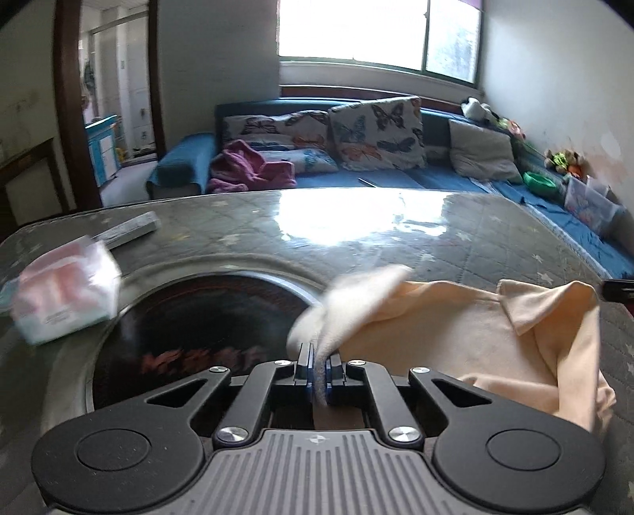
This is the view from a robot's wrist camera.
Q: Where along the depth axis is the dark round inset near [190, 317], counting from the camera?
Options: 0.147 m | 0.080 m | 0.269 m
A: 0.269 m
Q: How far from the camera would you say the cream garment near [447, 336] is?
Options: 0.141 m | 0.249 m
A: 0.249 m
Q: Which is farther away in this picture, the surface at [375, 83] or the surface at [373, 446]?
Options: the surface at [375, 83] | the surface at [373, 446]
A: the surface at [375, 83]
